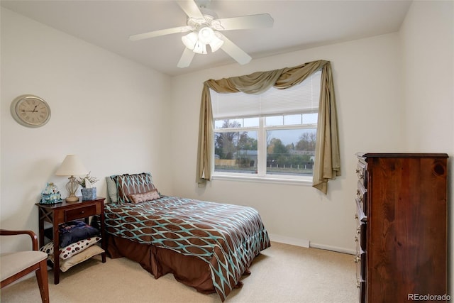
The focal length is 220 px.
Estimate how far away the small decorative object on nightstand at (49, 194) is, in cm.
240.8
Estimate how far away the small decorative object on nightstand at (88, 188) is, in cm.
267.3
